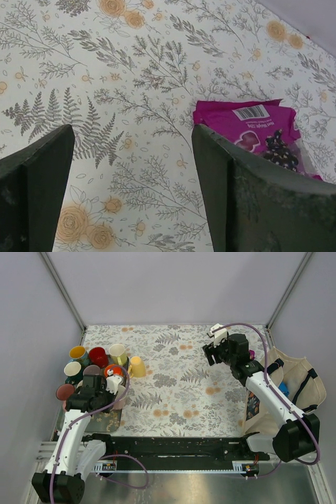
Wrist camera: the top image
<question>Work out how far the gripper fingertips are from the magenta packet at 252,129. In centimeters, please.</question>
<answer>25.3 cm.</answer>
